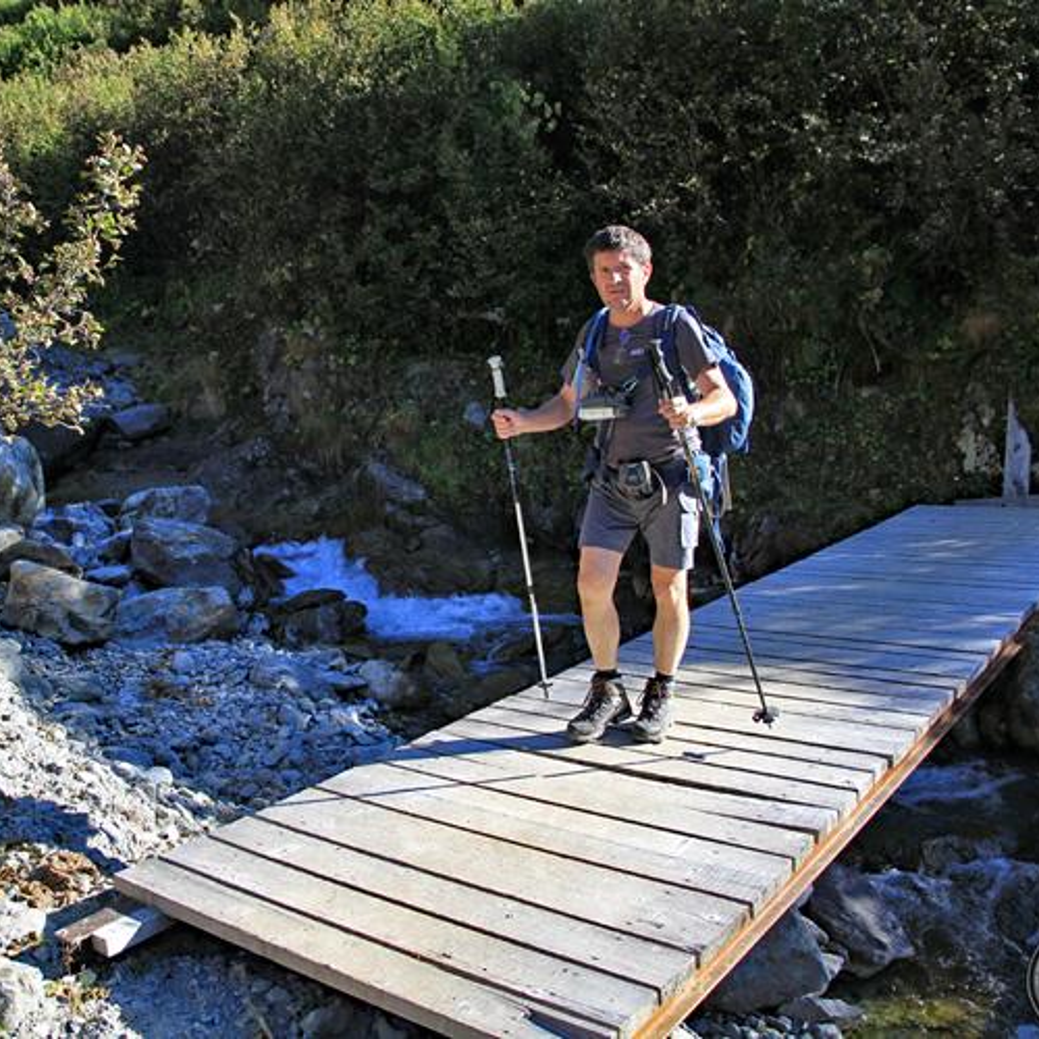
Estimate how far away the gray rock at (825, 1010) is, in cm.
487.9
